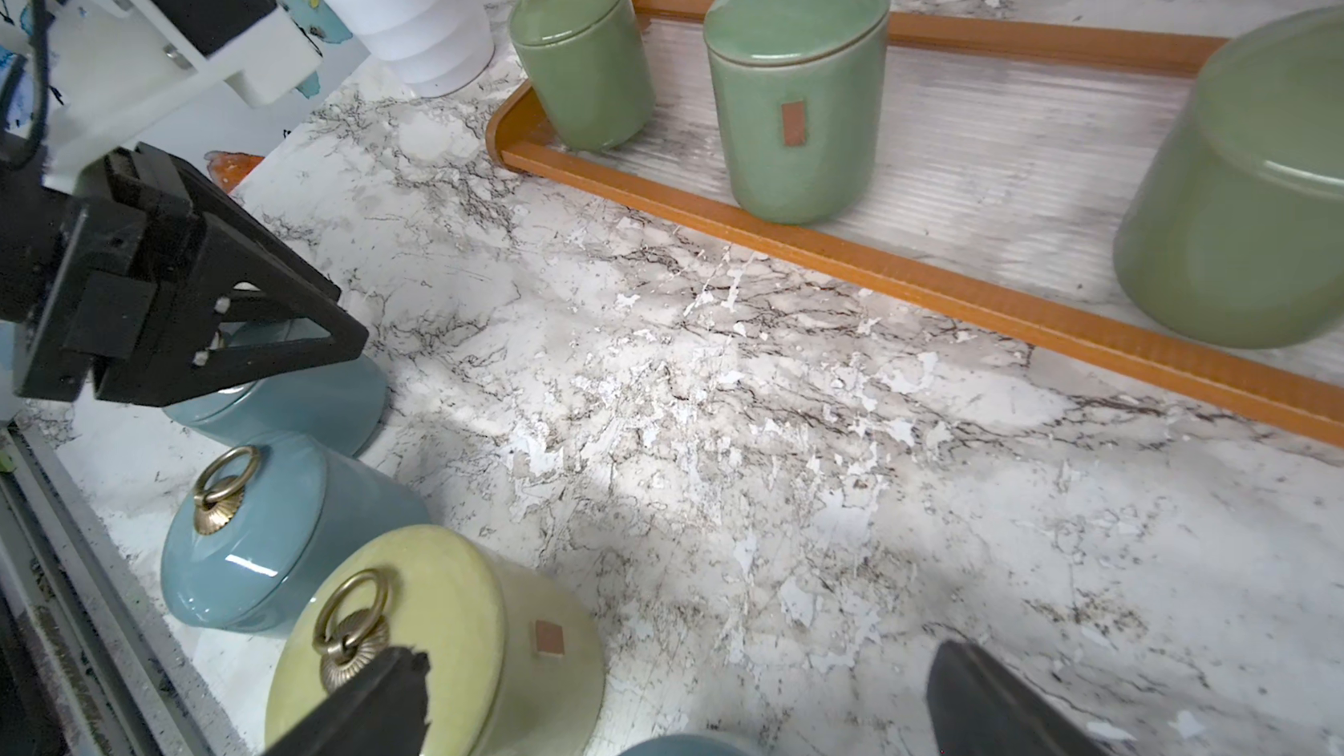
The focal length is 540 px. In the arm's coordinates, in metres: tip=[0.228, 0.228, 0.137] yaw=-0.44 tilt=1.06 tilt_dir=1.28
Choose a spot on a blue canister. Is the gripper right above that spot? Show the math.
Blue canister: pixel (283, 508)
Spot straight below the gripper: (757, 719)
Error right in the image ≈ -0.165 m
Error up in the image ≈ 0.061 m
Image right, in the arm's axes = (cos(yaw), sin(yaw)) = (cos(-0.44), sin(-0.44)) = (0.905, -0.426)
Image up, in the arm's axes = (-sin(yaw), cos(yaw)) = (0.426, 0.905)
Move = error right × image right + error up × image up = -0.165 × (0.905, -0.426) + 0.061 × (0.426, 0.905) = (-0.123, 0.125) m
Goal = tip + move = (0.228, 0.228) + (-0.123, 0.125) = (0.105, 0.353) m
Length of the move = √((-0.123)² + 0.125²) = 0.175 m
Lined up (within 0.02 m)? 0.175 ≥ 0.02, so no
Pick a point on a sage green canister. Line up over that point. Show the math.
Sage green canister: pixel (1278, 221)
Spot straight below the gripper: (757, 719)
Error right in the image ≈ 0.176 m
Error up in the image ≈ 0.115 m
Image right, in the arm's axes = (cos(yaw), sin(yaw)) = (cos(-0.44), sin(-0.44)) = (0.905, -0.426)
Image up, in the arm's axes = (-sin(yaw), cos(yaw)) = (0.426, 0.905)
Move = error right × image right + error up × image up = 0.176 × (0.905, -0.426) + 0.115 × (0.426, 0.905) = (0.208, 0.029) m
Goal = tip + move = (0.228, 0.228) + (0.208, 0.029) = (0.436, 0.257) m
Length of the move = √(0.208² + 0.029²) = 0.210 m
Lined up already (within 0.02 m)? 0.210 ≥ 0.02, so no
